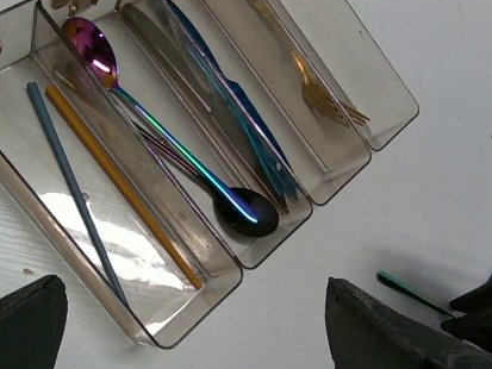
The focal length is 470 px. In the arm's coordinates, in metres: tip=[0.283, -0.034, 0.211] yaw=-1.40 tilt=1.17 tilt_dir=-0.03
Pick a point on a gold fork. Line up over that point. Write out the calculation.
Gold fork: at (316, 99)
Going straight down, the gripper lands at: (82, 320)
Error right in the picture: about 0.201 m
Error up in the picture: about 0.212 m
Picture right, in the arm's axes = (cos(yaw), sin(yaw)) = (cos(-1.40), sin(-1.40)) = (0.170, -0.985)
Picture up, in the arm's axes = (-sin(yaw), cos(yaw)) = (0.985, 0.170)
Move = error right * picture right + error up * picture up = 0.201 * (0.170, -0.985) + 0.212 * (0.985, 0.170) = (0.243, -0.162) m
New position = tip + move = (0.283, -0.034) + (0.243, -0.162) = (0.526, -0.196) m
Length of the move = sqrt(0.243^2 + (-0.162)^2) = 0.292 m
Lined up already (within 0.02 m)? 0.292 >= 0.02, so no
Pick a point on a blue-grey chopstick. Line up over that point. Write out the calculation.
Blue-grey chopstick: at (32, 88)
Going straight down, the gripper lands at: (82, 320)
Error right in the picture: about -0.049 m
Error up in the picture: about 0.165 m
Picture right, in the arm's axes = (cos(yaw), sin(yaw)) = (cos(-1.40), sin(-1.40)) = (0.170, -0.985)
Picture up, in the arm's axes = (-sin(yaw), cos(yaw)) = (0.985, 0.170)
Move = error right * picture right + error up * picture up = -0.049 * (0.170, -0.985) + 0.165 * (0.985, 0.170) = (0.154, 0.076) m
New position = tip + move = (0.283, -0.034) + (0.154, 0.076) = (0.437, 0.042) m
Length of the move = sqrt(0.154^2 + 0.076^2) = 0.172 m
Lined up already (within 0.02 m)? 0.172 >= 0.02, so no
